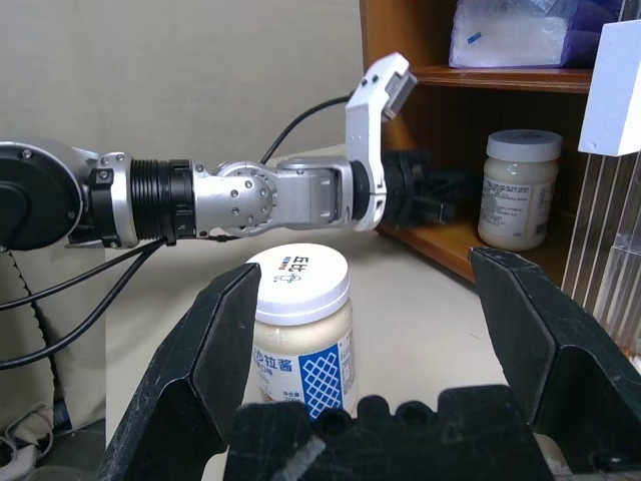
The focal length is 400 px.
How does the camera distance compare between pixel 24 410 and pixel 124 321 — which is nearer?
pixel 124 321

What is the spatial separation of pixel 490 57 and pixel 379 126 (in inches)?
3.42

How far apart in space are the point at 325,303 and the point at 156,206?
13.9 cm

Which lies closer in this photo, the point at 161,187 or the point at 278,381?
the point at 278,381

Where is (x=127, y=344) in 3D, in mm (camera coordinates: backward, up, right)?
(-262, -70, -126)

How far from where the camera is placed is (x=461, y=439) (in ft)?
0.188

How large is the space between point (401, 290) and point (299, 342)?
14.7 centimetres

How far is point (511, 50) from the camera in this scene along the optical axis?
256 millimetres

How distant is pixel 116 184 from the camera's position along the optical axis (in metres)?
0.241

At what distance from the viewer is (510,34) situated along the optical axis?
0.257 metres

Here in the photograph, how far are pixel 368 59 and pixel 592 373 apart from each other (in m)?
0.328

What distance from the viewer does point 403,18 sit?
0.338 m

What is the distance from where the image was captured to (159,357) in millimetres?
72

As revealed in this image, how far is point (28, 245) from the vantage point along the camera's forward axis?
0.735 feet

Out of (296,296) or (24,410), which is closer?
(296,296)

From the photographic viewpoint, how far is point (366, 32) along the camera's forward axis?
0.335 metres

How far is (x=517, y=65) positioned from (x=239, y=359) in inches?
10.27

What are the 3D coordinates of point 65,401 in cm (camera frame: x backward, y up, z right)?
(-111.6, -46.4, -71.9)

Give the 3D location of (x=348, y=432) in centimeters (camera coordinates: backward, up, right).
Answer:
(-6.0, -3.0, 0.5)

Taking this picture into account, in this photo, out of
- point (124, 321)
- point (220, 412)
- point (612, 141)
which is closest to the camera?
point (220, 412)

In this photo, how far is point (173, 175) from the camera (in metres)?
0.255

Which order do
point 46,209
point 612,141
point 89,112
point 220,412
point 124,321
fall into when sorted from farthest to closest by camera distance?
point 89,112 > point 124,321 > point 46,209 > point 612,141 > point 220,412

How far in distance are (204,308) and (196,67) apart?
99.6 cm
